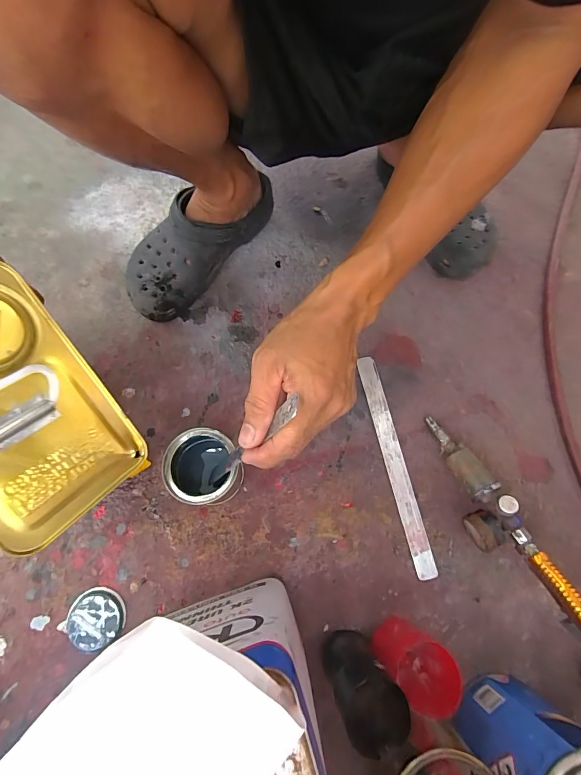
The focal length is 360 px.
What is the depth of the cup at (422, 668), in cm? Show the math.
Edges: (386, 618), (453, 715)
Physical size ~ 11.7 cm
Apparent size = sqrt((453 - 386)**2 + (715 - 618)**2) = 118 px
Depth = focal length * physical size / apparent size = 360 * 11.7 / 118 = 35.7 cm
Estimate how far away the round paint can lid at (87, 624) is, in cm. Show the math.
Edges: (71, 643), (119, 595)
Physical size ~ 7.5 cm
Apparent size = sqrt((119 - 71)**2 + (643 - 595)**2) = 68 px
Depth = focal length * physical size / apparent size = 360 * 7.5 / 68 = 39.7 cm
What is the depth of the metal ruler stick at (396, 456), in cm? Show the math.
Edges: (362, 357), (429, 580)
Physical size ~ 30.0 cm
Apparent size = sqrt((429 - 362)**2 + (580 - 357)**2) = 233 px
Depth = focal length * physical size / apparent size = 360 * 30.0 / 233 = 46.4 cm
